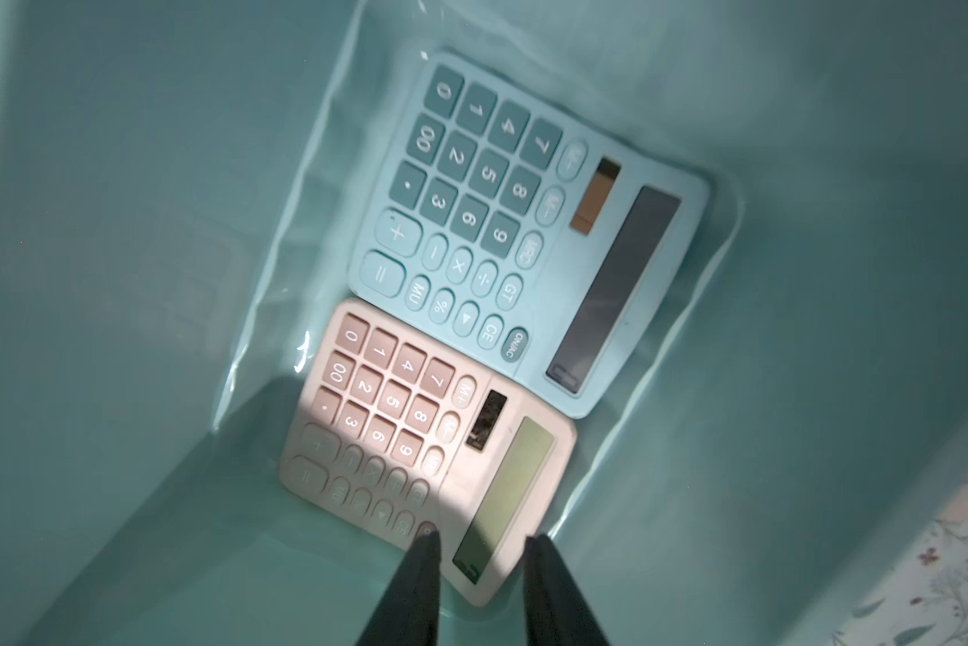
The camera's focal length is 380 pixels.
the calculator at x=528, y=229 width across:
6 inches
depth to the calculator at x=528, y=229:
7 inches
